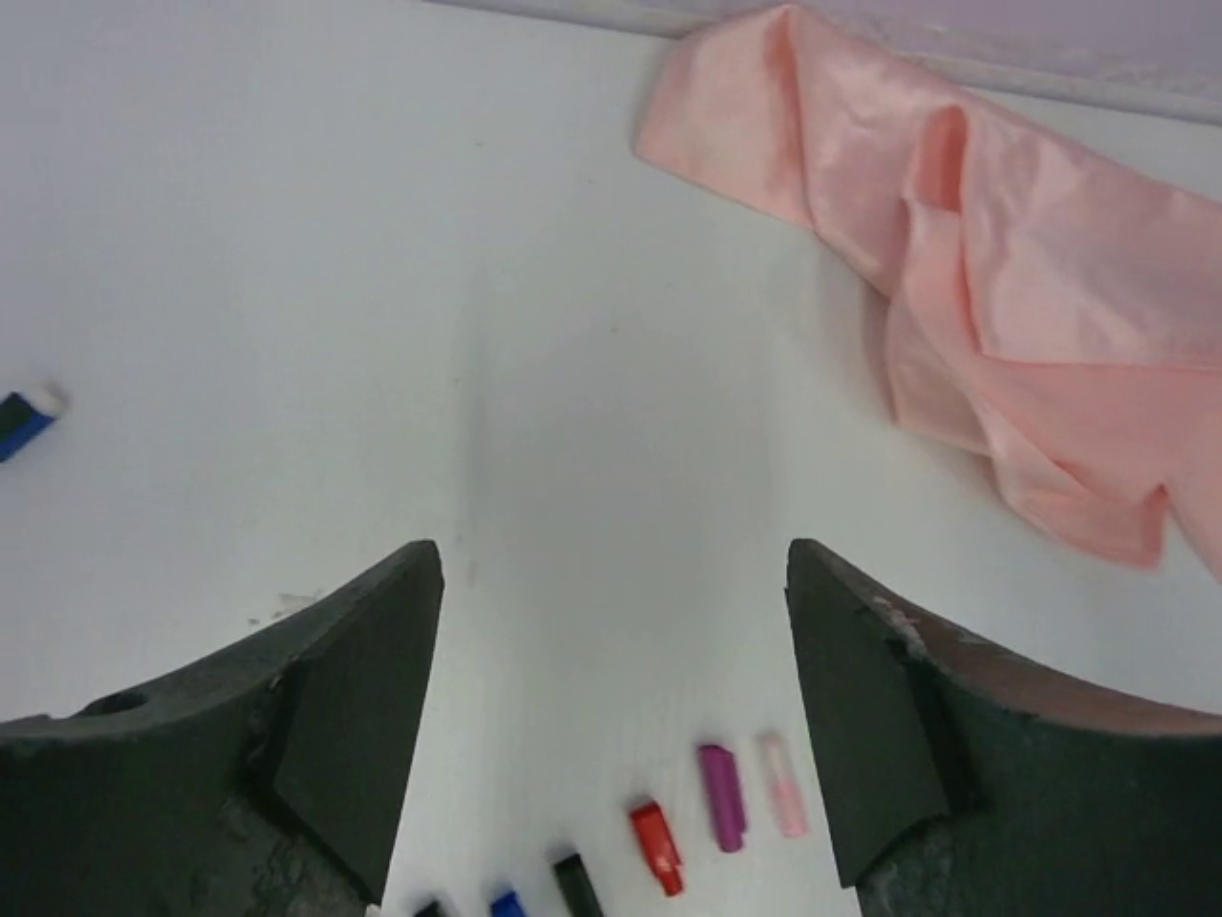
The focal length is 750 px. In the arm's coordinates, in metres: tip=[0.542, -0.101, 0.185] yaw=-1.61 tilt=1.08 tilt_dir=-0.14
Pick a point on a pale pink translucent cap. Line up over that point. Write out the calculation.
Pale pink translucent cap: pixel (783, 784)
Where the gripper would land: (538, 577)
Offset right in the picture ≈ 0.105 m
Offset up in the picture ≈ -0.087 m
Picture right, in the arm's axes = (cos(yaw), sin(yaw)) = (cos(-1.61), sin(-1.61)) = (-0.039, -0.999)
Picture up, in the arm's axes = (-sin(yaw), cos(yaw)) = (0.999, -0.039)
Move = offset right * picture right + offset up * picture up = 0.105 * (-0.039, -0.999) + (-0.087) * (0.999, -0.039) = (-0.091, -0.102) m
Target = tip + move = (0.542, -0.101) + (-0.091, -0.102) = (0.451, -0.203) m
Distance to move = sqrt((-0.091)^2 + (-0.102)^2) = 0.137 m
Already lined up (within 0.02 m)? 0.137 >= 0.02, so no
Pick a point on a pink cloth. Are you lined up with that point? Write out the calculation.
Pink cloth: pixel (1051, 276)
Where the gripper would land: (538, 577)
Offset right in the picture ≈ 0.230 m
Offset up in the picture ≈ 0.135 m
Picture right, in the arm's axes = (cos(yaw), sin(yaw)) = (cos(-1.61), sin(-1.61)) = (-0.039, -0.999)
Picture up, in the arm's axes = (-sin(yaw), cos(yaw)) = (0.999, -0.039)
Move = offset right * picture right + offset up * picture up = 0.230 * (-0.039, -0.999) + 0.135 * (0.999, -0.039) = (0.126, -0.235) m
Target = tip + move = (0.542, -0.101) + (0.126, -0.235) = (0.668, -0.336) m
Distance to move = sqrt(0.126^2 + (-0.235)^2) = 0.267 m
Lined up (within 0.02 m)? 0.267 >= 0.02, so no
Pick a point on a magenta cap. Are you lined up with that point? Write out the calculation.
Magenta cap: pixel (718, 765)
Where the gripper would land: (538, 577)
Offset right in the picture ≈ 0.074 m
Offset up in the picture ≈ -0.076 m
Picture right, in the arm's axes = (cos(yaw), sin(yaw)) = (cos(-1.61), sin(-1.61)) = (-0.039, -0.999)
Picture up, in the arm's axes = (-sin(yaw), cos(yaw)) = (0.999, -0.039)
Move = offset right * picture right + offset up * picture up = 0.074 * (-0.039, -0.999) + (-0.076) * (0.999, -0.039) = (-0.079, -0.071) m
Target = tip + move = (0.542, -0.101) + (-0.079, -0.071) = (0.463, -0.172) m
Distance to move = sqrt((-0.079)^2 + (-0.071)^2) = 0.106 m
Lined up (within 0.02 m)? 0.106 >= 0.02, so no
